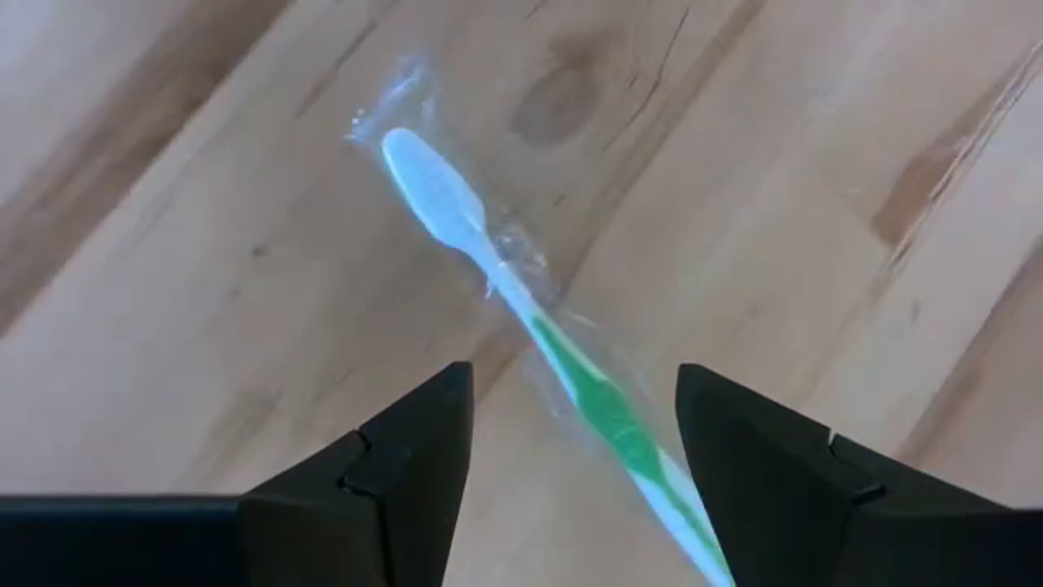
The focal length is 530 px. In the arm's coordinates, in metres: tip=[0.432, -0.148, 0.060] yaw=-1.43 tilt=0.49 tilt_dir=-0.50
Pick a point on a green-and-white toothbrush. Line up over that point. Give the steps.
Green-and-white toothbrush: at (546, 349)
Spot straight below the gripper: (521, 372)
Offset right in the image: about 0.008 m
Offset up in the image: about 0.006 m
Image right, in the arm's axes = (cos(yaw), sin(yaw)) = (cos(-1.43), sin(-1.43)) = (0.140, -0.990)
Image up, in the arm's axes = (-sin(yaw), cos(yaw)) = (0.990, 0.140)
Move = offset right * image right + offset up * image up = 0.008 * (0.140, -0.990) + 0.006 * (0.990, 0.140) = (0.007, -0.007) m
New position = tip + move = (0.432, -0.148) + (0.007, -0.007) = (0.439, -0.155) m
Length of the move = sqrt(0.007^2 + (-0.007)^2) = 0.010 m
Lined up before the move (within 0.02 m)? 0.010 < 0.02, so yes
